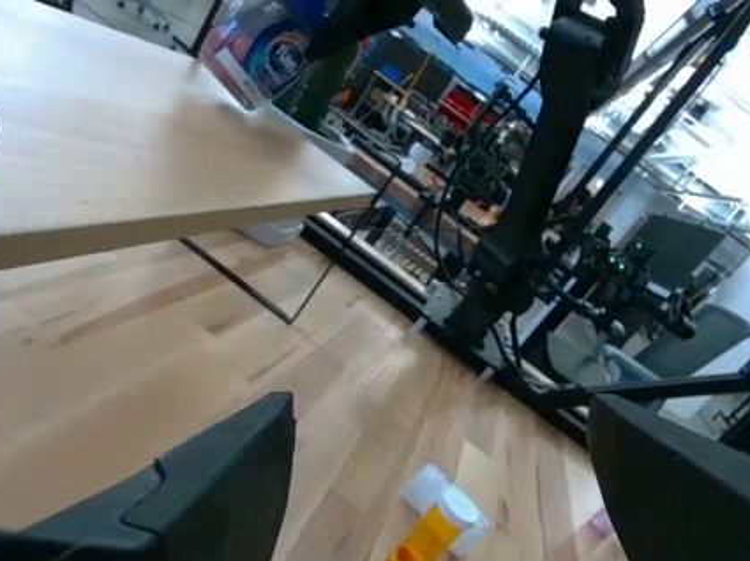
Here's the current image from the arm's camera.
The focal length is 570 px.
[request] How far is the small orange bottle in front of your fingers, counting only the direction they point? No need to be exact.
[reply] 17 cm.
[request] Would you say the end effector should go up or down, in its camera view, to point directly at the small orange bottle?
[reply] Down.
